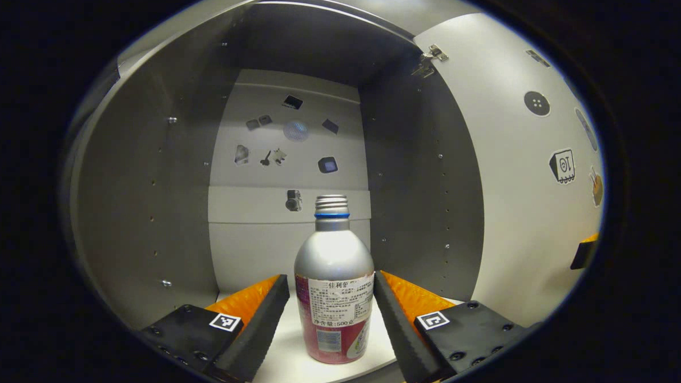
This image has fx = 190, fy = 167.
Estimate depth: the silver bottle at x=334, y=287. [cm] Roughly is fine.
The camera is 11 centimetres from the silver bottle at x=334, y=287.

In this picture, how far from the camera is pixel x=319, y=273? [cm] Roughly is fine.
I'd say 11 centimetres.

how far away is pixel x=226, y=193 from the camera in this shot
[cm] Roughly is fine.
The depth is 30 centimetres.

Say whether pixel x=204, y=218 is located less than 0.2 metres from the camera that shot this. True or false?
False.

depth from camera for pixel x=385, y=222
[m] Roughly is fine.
Close to 0.39 metres.

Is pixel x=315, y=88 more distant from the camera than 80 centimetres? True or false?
False.

